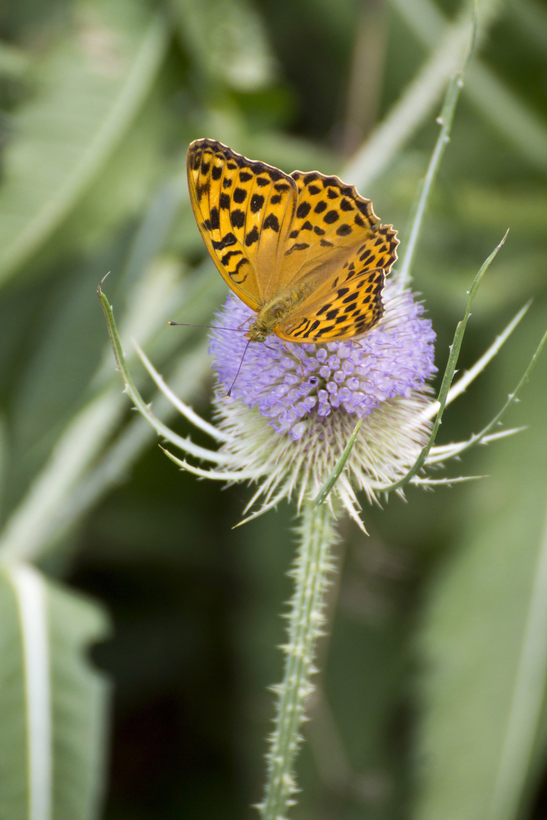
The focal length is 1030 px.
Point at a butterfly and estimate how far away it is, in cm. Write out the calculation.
Location: (291, 244)
Edge pixels: (188, 154), (378, 320)
Span in the image = √((378 - 188)² + (320 - 154)²) = 252 px
Real span ≈ 4.6 cm
Distance = focal length × real span / span in the image = 1030 × 4.6 / 252 = 18.8 cm
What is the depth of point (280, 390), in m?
0.188
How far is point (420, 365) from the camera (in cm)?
18.7
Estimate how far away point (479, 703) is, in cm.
24.8
